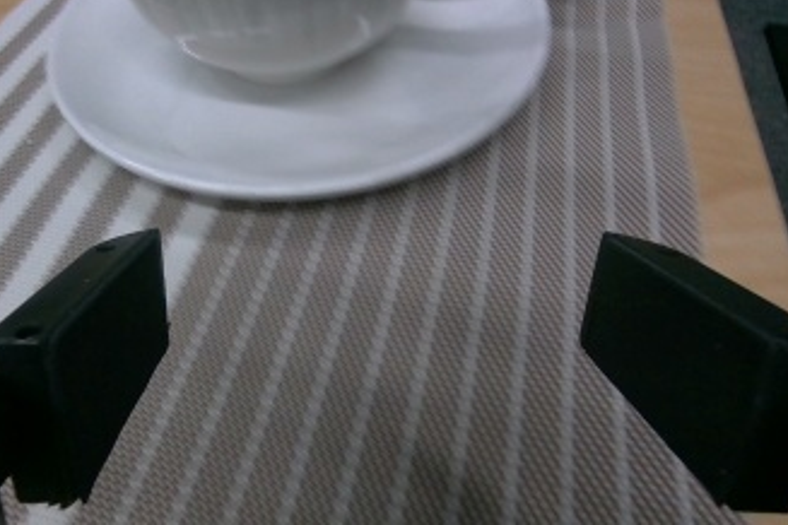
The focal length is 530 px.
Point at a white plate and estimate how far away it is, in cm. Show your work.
Position in the image: (225, 136)
Endpoints: (51, 82), (533, 88)
Size in the image = sqrt((533 - 51)^2 + (88 - 82)^2) = 482 px
True size: about 17.8 cm
Depth = focal length * true size / size in the image = 530 * 17.8 / 482 = 19.6 cm
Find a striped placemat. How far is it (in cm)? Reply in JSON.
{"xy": [377, 391], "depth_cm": 14.2}
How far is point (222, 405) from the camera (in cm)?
14.2
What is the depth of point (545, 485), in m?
0.126
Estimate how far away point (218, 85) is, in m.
0.212
